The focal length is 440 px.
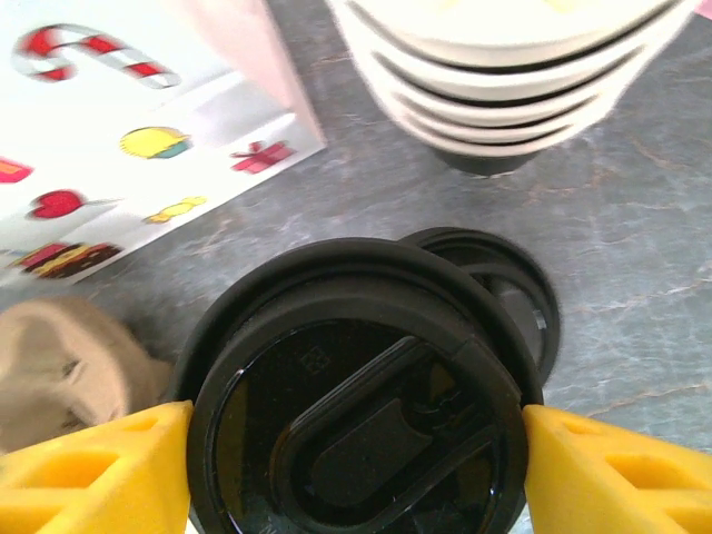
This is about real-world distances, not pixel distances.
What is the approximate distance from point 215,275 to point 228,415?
0.207 metres

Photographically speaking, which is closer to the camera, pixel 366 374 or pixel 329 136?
pixel 366 374

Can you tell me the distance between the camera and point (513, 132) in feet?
0.390

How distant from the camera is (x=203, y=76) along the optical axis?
15.2 centimetres

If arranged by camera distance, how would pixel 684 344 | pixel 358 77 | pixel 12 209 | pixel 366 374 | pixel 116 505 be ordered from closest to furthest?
pixel 116 505
pixel 366 374
pixel 12 209
pixel 684 344
pixel 358 77

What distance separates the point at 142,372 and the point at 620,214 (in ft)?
0.875

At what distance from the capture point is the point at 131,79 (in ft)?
0.455

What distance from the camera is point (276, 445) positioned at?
8.7 cm

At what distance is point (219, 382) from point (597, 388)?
21.1 centimetres

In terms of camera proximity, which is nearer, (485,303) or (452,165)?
(485,303)

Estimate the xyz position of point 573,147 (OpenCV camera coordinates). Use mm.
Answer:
(113, -61, 229)

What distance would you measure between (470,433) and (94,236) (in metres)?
0.250

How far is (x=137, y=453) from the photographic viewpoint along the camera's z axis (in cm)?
6.9

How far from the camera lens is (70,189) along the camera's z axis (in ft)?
0.633

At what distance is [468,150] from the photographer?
0.137 metres

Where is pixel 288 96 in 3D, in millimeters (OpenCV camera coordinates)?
(-34, -79, 206)

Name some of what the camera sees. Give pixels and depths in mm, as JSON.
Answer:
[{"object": "white printed paper bag", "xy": [101, 124], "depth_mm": 155}, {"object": "black lid", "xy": [356, 417], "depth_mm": 87}]

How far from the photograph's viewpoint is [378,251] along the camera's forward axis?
95 millimetres
